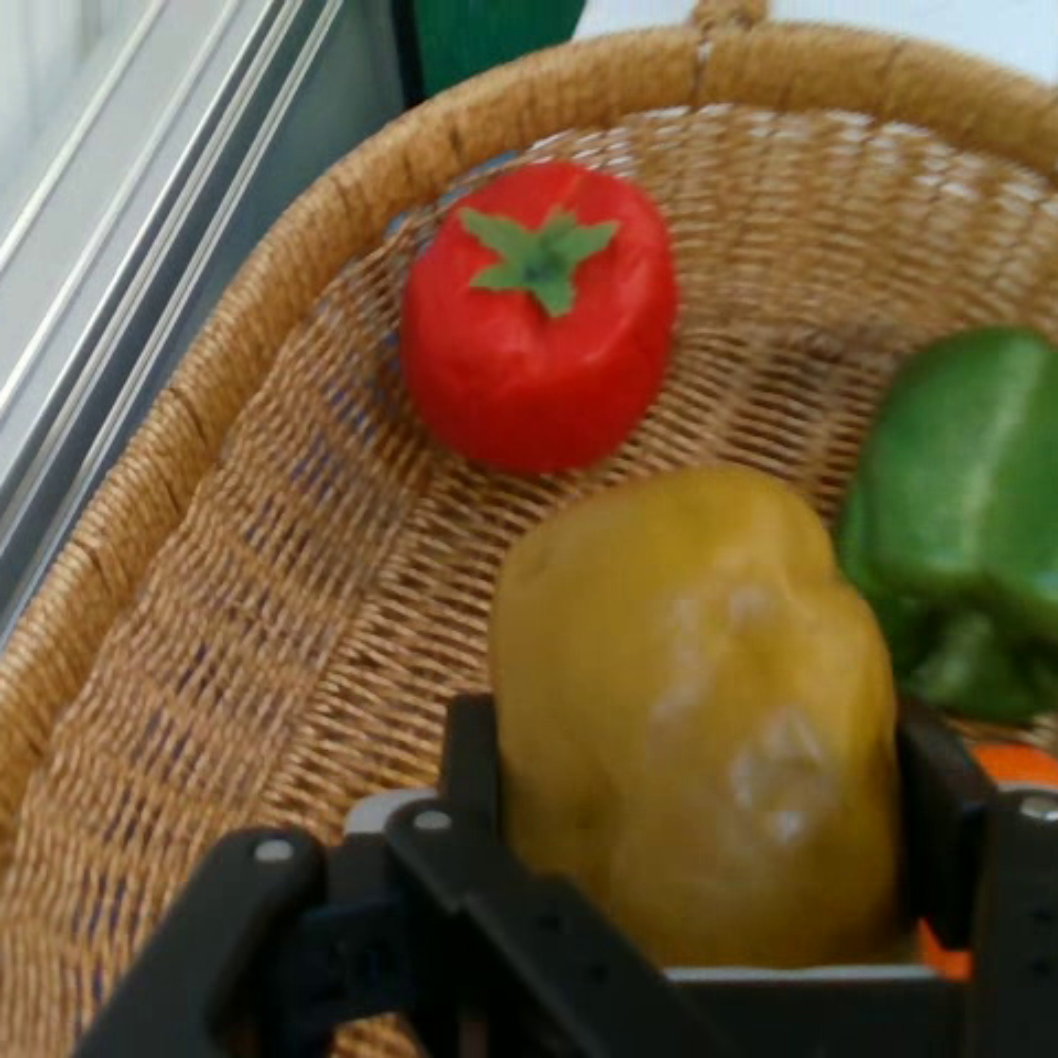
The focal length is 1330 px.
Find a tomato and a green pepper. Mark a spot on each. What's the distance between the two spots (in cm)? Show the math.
Tomato: pixel (536, 314), depth ≈ 31.6 cm
Green pepper: pixel (1003, 521), depth ≈ 28.0 cm
Offset across the image ≈ 10.7 cm
Depth offset = 31.6 − 28.0 = 3.6 cm
Straight-line distance = √(offset across the image² + depth offset²) = √(10.7² + 3.6²) = 11.3 cm
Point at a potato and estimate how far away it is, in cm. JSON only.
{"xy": [699, 706], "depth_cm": 14.9}
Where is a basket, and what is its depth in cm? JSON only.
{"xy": [148, 662], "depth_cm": 32.0}
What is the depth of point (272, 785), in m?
0.335
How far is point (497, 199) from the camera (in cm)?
33.2
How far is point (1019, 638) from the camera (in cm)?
28.9
